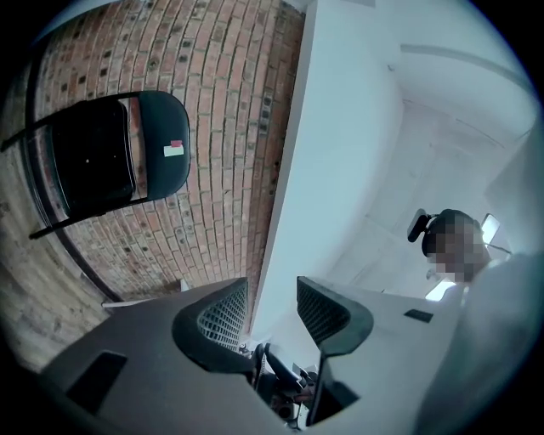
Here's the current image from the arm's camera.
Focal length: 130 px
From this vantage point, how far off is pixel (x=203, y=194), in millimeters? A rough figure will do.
599 mm

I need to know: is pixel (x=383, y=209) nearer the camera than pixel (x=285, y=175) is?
no

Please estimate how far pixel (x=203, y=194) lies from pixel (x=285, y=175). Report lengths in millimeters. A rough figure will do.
432 mm

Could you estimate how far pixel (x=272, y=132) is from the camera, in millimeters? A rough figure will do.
605 mm

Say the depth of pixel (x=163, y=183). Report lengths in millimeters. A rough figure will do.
434 mm

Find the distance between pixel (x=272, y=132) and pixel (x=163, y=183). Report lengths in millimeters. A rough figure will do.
570 mm

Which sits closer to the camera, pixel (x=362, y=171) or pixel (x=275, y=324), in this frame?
pixel (x=362, y=171)

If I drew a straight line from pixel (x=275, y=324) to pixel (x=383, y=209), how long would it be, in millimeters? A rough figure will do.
3809 mm

